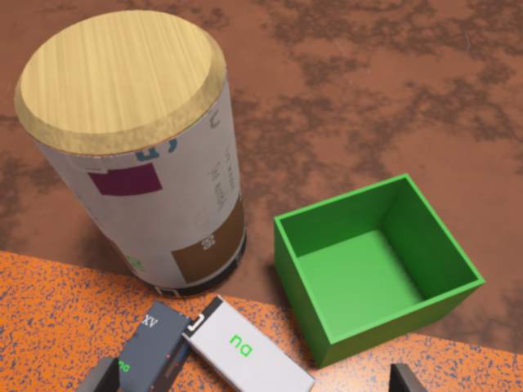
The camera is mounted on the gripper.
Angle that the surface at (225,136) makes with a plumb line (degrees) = 0
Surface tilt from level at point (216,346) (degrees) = 0
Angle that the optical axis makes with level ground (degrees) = 56
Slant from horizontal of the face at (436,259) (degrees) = 90
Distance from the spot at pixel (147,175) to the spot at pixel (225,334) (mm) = 81
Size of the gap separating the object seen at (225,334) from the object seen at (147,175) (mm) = 14
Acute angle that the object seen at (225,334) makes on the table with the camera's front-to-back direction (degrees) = 47
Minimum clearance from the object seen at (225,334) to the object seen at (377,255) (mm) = 9
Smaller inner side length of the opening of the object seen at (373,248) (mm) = 54
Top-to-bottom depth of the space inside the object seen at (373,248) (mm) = 48
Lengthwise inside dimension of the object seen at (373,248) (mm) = 63
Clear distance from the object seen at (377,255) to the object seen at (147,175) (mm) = 17
